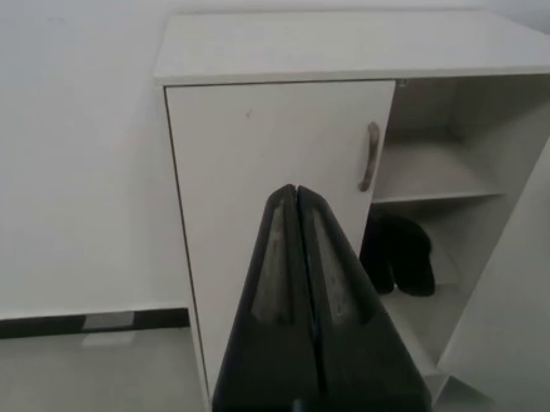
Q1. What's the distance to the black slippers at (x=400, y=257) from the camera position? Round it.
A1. 66cm

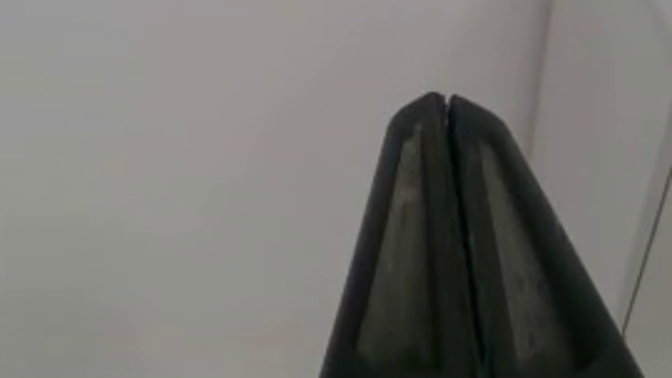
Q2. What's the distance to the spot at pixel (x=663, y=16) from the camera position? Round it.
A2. 35cm

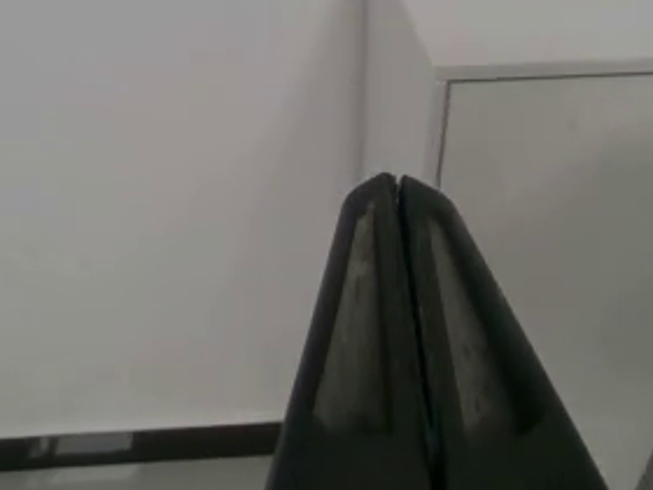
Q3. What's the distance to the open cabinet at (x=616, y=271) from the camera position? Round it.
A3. 48cm

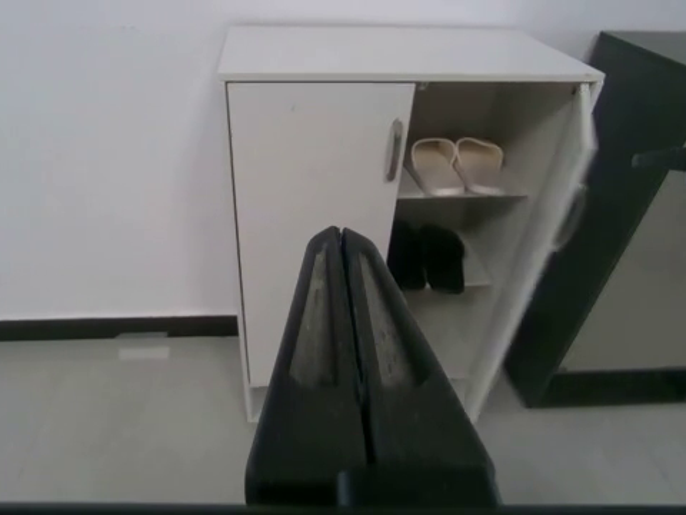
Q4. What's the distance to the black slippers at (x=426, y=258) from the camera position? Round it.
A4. 82cm

